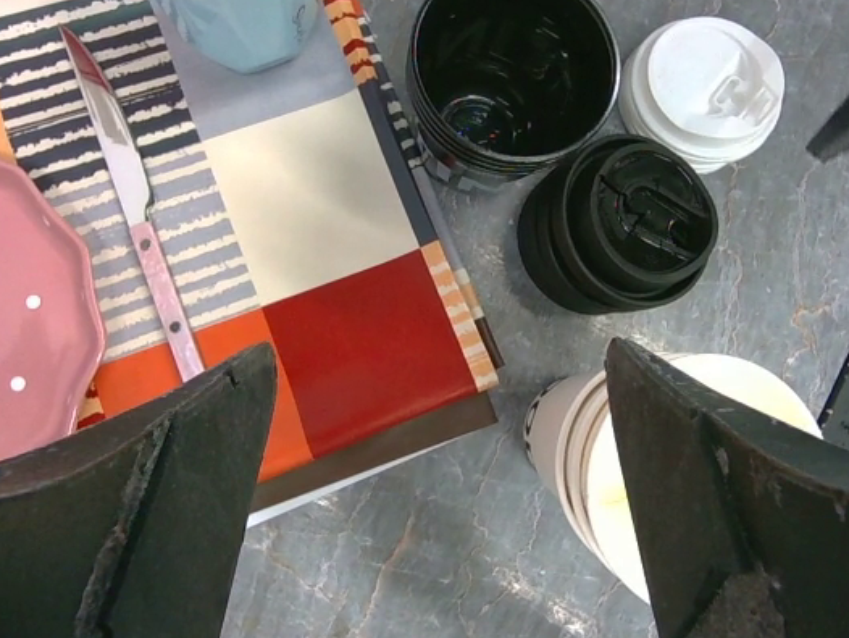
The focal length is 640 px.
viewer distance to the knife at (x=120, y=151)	34 centimeters
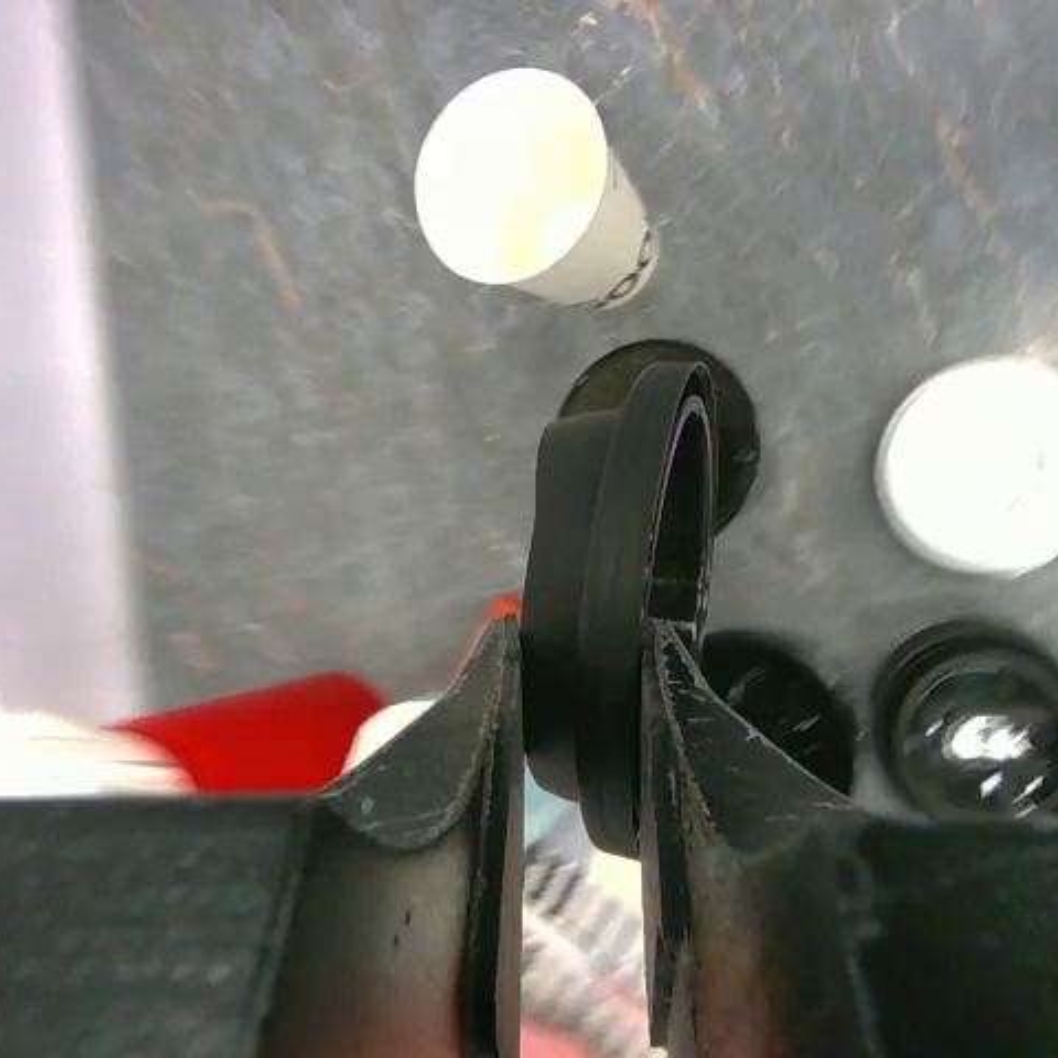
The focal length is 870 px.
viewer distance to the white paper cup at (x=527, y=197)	37 centimeters
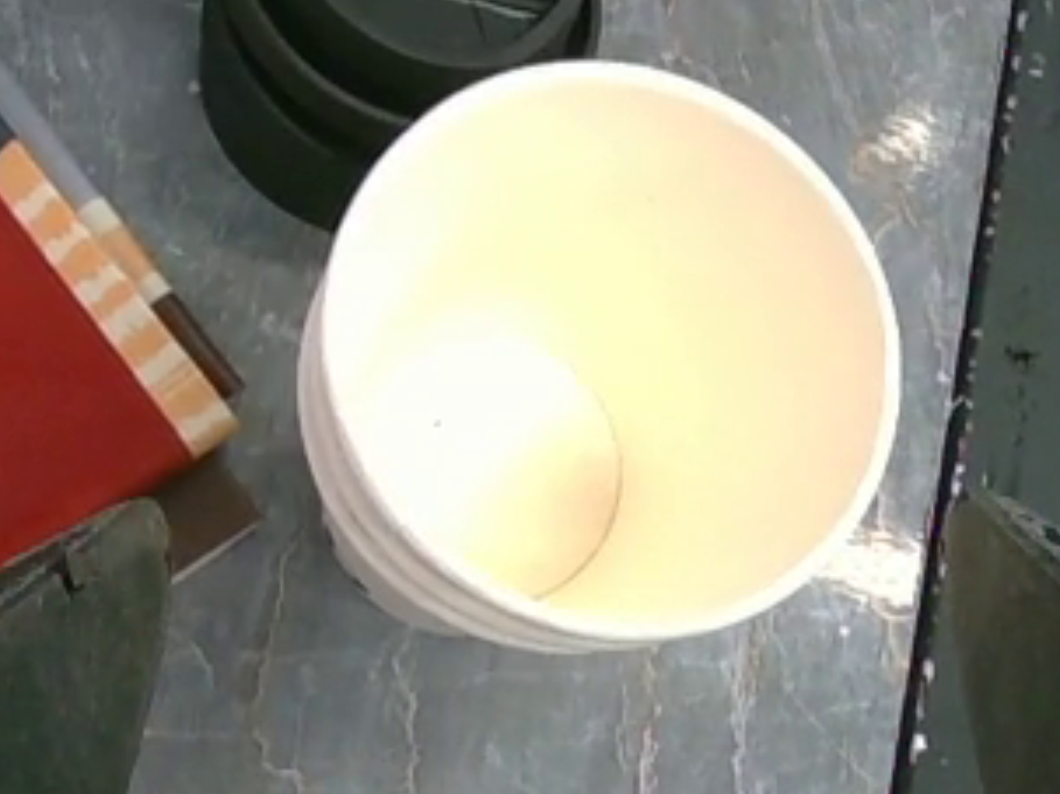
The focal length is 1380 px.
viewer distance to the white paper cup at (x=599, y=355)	27 centimeters
